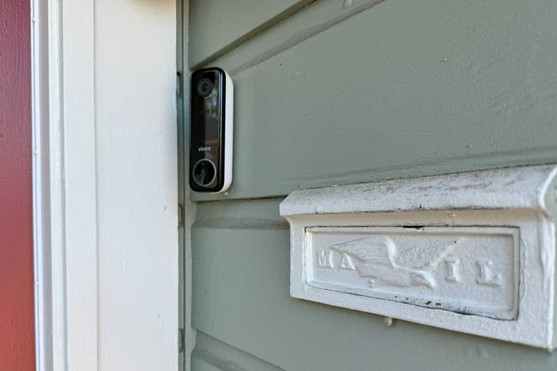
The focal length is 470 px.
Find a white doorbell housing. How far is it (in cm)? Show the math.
Location: (210, 131)
Opposite edges: (210, 191), (211, 67)
Size in pixels = sqrt((211 - 210)^2 + (191 - 67)^2) = 124 px
Actual size ≈ 12.2 cm
Distance from the camera = focal length * actual size / size in pixels = 470 * 12.2 / 124 = 46.2 cm
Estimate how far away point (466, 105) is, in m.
0.301
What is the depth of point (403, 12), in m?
0.330
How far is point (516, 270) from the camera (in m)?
0.270
